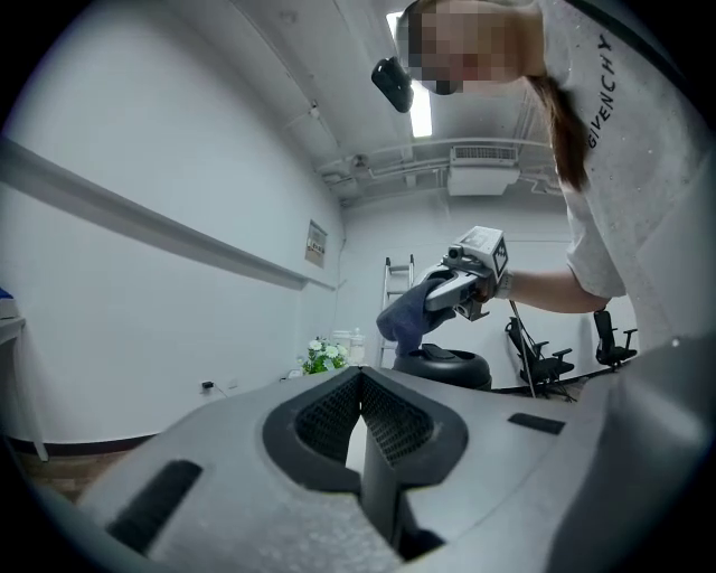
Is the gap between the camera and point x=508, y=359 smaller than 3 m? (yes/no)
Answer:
yes
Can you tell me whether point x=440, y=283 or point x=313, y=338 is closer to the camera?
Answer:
point x=440, y=283
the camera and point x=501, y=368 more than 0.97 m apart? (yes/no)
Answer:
yes
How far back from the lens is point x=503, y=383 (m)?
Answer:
1.57 m
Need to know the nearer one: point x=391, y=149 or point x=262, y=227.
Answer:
point x=262, y=227
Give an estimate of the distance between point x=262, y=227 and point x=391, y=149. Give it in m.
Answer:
1.74 m
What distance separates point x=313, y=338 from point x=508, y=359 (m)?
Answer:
2.54 m
